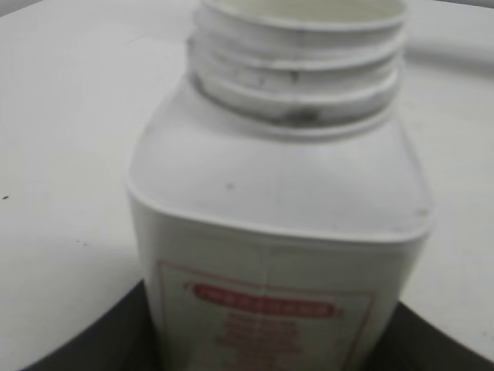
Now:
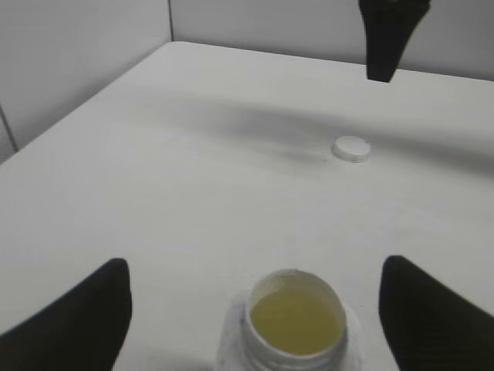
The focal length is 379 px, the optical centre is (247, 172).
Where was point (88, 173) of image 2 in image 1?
[15, 67]
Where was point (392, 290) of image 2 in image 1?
on the gripper
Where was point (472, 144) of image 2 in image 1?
[473, 55]
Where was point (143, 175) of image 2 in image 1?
[85, 70]
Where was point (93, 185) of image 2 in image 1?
[19, 78]
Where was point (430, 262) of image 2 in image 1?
[442, 154]
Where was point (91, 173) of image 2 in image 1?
[19, 67]
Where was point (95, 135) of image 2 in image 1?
[29, 34]
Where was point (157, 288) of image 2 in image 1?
[94, 177]
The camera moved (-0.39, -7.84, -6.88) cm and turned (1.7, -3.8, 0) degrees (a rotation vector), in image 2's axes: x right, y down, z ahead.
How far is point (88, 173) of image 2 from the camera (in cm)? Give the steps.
Same point in image 1: (15, 67)
Lens distortion: small
Without the rotation = (15, 67) rotated by (-1.7, 3.8, 0) degrees = (50, 83)
Shift in y = 83 − 173 = -90 px
Pixels from centre = 83 − 172 = -89 px
Depth = (focal length × move down − pixels from centre × move ahead) ÷ shift = (379 × (-7.84) − (-89) × (-6.88)) ÷ (-90) = (-2971.36 − 612.32) ÷ (-90) = -3583.68 ÷ (-90) = 39.8 cm
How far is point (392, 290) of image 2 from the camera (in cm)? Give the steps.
Same point in image 1: it moves with the camera, so can't triangulate
Estimated depth ≈ 10.3 cm
